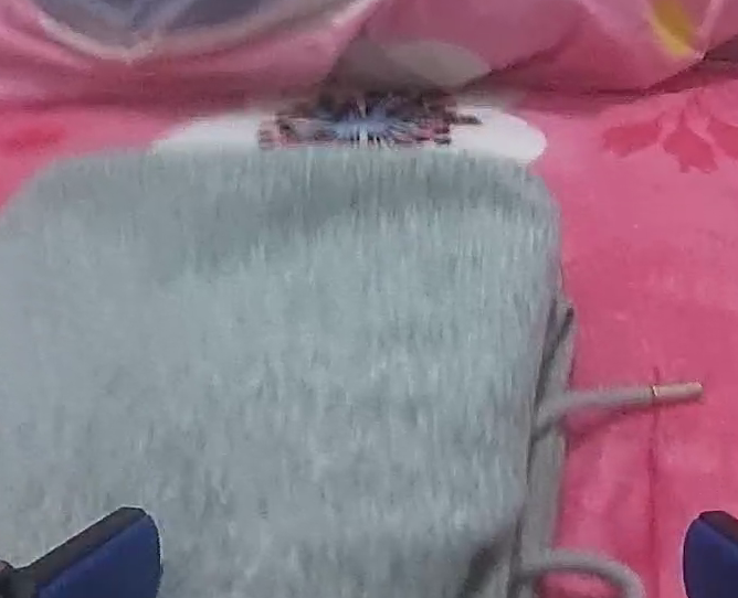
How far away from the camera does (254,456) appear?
0.172 metres

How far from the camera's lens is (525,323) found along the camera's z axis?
0.214 m

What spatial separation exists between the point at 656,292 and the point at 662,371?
0.062 meters

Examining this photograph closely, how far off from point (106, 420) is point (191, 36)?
1.344ft

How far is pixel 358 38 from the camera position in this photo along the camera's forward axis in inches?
20.69

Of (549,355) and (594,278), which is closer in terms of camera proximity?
(549,355)

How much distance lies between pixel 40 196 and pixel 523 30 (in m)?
0.338

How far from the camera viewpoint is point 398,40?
0.529 metres

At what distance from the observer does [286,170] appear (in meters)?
0.275

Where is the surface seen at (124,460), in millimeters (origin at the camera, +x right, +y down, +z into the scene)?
(-54, 35, 175)

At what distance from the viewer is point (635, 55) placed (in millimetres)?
547

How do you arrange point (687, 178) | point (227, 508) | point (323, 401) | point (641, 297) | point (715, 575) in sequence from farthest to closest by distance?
point (687, 178) → point (641, 297) → point (323, 401) → point (227, 508) → point (715, 575)

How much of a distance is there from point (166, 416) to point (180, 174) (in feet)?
0.414

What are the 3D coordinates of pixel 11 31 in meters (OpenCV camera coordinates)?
(-0.282, -0.211, 0.584)

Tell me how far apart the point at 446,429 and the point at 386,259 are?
0.080 meters

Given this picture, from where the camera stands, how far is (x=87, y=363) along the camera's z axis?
0.219 metres

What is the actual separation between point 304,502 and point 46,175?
233 millimetres

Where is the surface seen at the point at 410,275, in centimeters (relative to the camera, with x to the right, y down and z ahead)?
(1.2, -0.7, 23.6)

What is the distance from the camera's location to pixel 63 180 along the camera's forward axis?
32.3cm

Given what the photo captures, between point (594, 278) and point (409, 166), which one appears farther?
point (594, 278)

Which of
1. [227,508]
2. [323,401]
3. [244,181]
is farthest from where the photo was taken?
[244,181]

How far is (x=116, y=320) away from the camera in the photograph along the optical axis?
0.794 ft

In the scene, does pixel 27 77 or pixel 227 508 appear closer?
pixel 227 508
